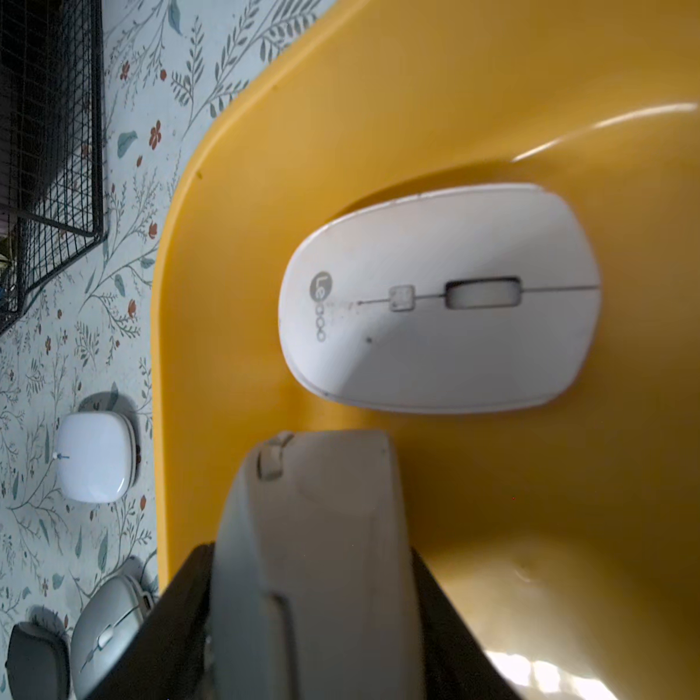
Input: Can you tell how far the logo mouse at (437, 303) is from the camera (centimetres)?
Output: 10.1
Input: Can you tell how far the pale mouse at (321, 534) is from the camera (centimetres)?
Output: 7.1
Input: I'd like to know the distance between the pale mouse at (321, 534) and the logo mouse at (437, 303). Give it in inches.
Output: 2.4
